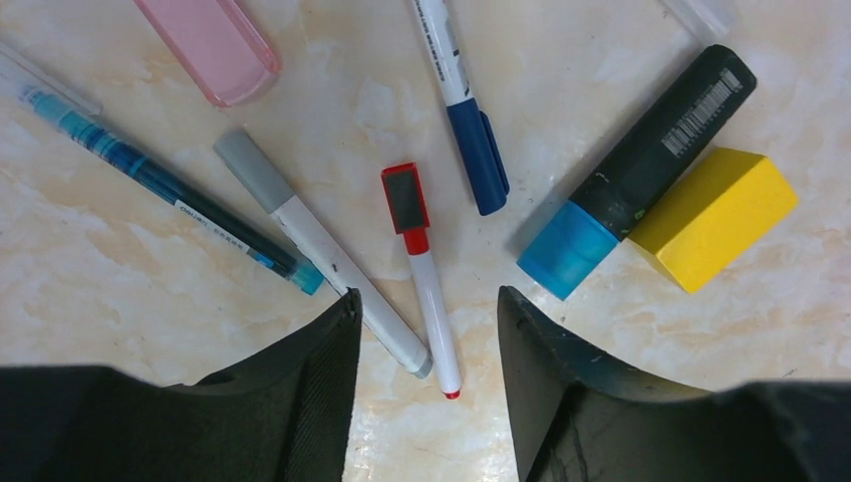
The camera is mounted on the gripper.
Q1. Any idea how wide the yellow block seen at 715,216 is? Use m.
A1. 0.033 m.

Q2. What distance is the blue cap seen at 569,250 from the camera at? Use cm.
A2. 16.4 cm.

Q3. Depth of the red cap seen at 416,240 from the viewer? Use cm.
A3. 16.4 cm.

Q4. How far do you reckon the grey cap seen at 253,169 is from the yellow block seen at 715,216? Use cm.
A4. 16.4 cm.

